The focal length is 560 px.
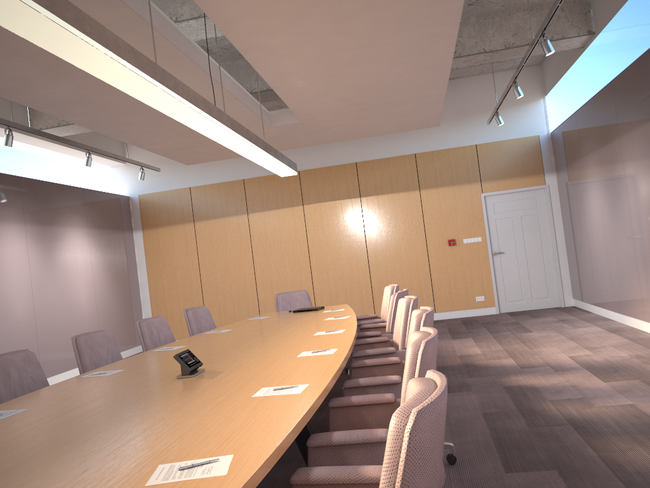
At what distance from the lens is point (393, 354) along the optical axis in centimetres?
412

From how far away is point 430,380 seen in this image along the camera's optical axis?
64.2 inches

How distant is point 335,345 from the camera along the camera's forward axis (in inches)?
147

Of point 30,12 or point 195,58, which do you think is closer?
point 30,12

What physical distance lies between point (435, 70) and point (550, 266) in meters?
5.48

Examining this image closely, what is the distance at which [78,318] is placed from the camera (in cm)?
899

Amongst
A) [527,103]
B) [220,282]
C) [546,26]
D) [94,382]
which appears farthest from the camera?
[220,282]

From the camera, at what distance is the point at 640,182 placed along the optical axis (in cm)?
633

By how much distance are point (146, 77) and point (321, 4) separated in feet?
5.00

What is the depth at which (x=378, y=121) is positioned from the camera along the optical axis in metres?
7.60

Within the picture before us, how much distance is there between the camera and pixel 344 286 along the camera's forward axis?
1042 cm

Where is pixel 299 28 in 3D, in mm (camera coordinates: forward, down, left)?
(4302, -1642, 192)

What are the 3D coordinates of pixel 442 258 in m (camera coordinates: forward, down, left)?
(10.14, 0.27, -2.11)

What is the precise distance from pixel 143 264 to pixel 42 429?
29.4ft

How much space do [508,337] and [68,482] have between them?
21.9 feet

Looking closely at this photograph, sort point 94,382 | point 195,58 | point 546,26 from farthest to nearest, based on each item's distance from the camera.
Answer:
point 546,26, point 195,58, point 94,382

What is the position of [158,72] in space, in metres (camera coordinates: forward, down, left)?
(3.19, -0.97, 0.94)

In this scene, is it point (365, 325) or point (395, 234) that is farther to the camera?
point (395, 234)

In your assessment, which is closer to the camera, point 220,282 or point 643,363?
point 643,363

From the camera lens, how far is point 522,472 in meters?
3.17

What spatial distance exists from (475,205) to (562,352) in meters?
4.31

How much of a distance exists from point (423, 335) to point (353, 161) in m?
8.20

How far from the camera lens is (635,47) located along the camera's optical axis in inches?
236
